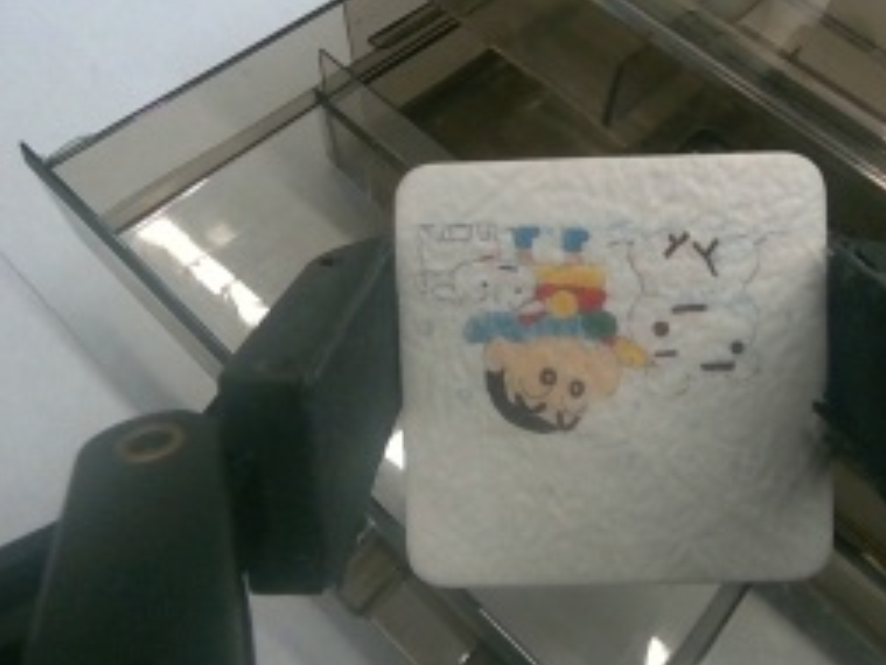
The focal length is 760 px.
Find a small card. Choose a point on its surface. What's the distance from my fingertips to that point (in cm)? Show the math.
Where the fingertips would meet: pixel (605, 295), depth ≈ 11.2 cm
Small card: pixel (611, 278), depth ≈ 8.7 cm
Forward = object depth - fingertip depth = 8.7 - 11.2 = -2.5 cm
Right of the fingertips ≈ -0.1 cm
Down from the fingertips ≈ -0.3 cm
Total distance = √(forward² + right² + down²) = √((-2.5)² + (-0.1)² + (-0.3)²) = 2.5 cm
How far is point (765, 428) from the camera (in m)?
0.09
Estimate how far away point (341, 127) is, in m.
0.20
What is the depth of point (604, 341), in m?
0.09
